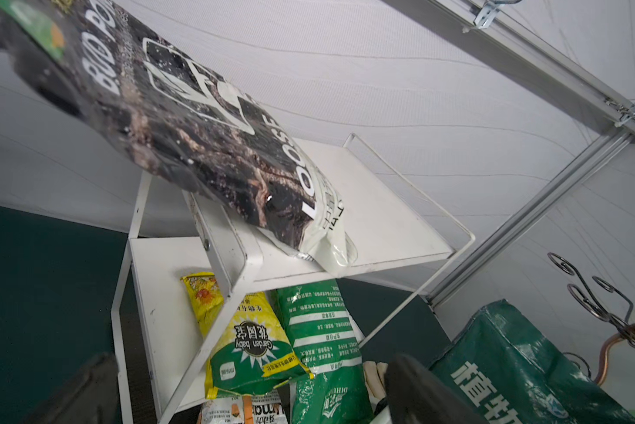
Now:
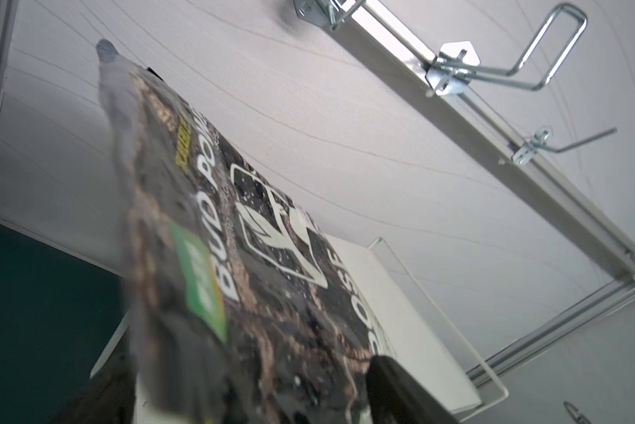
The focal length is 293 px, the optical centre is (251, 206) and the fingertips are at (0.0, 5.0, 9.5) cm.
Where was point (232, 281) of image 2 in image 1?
[117, 87]
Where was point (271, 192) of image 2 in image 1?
[193, 64]
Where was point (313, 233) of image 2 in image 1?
[246, 101]
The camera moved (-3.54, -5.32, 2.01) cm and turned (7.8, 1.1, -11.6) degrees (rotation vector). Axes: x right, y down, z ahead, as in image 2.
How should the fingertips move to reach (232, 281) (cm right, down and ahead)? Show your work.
In image 1: (117, 87)
Lens distortion: small
With the camera's turn undone = (117, 87) rotated by (-7.8, -1.1, 11.6) degrees = (139, 107)
Disparity in y = 107 - 281 = -174 px
Pixels from centre = 107 - 206 = -99 px
Depth = (focal length * move down - pixels from centre * move ahead) / disparity = (293 * (-5.32) - (-99) * 2.01) / (-174) = (-1558.76 - (-198.99)) / (-174) = -1359.77 / (-174) = 7.8 cm
Right of the camera = (x - centre x) * depth / focal length = (232 - 251) * 7.8 / 293 = -0.5 cm
Down from the camera = (y - centre y) * depth / focal length = (281 - 206) * 7.8 / 293 = 2.0 cm
Offset = (right, down, depth) - fingertips = (-0.5, 2.0, 7.8) - (0.0, 5.0, 9.5) = (-0.5, -3.0, -1.7) cm
If I closed now, would that point be between the fingertips? no
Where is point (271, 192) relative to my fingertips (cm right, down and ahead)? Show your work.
In image 1: (193, 64)
Lens distortion: small, but non-square pixels can throw off triangulation
Estimated depth ≈ 15.7 cm
Right of the camera = (x - centre x) * depth / focal length = (271 - 251) * 15.7 / 293 = 1.1 cm
Down from the camera = (y - centre y) * depth / focal length = (192 - 206) * 15.7 / 293 = -0.8 cm
Offset = (right, down, depth) - fingertips = (1.1, -0.8, 15.7) - (0.0, 5.0, 9.5) = (1.1, -5.8, 6.2) cm
If I closed now, would that point be between the fingertips? no
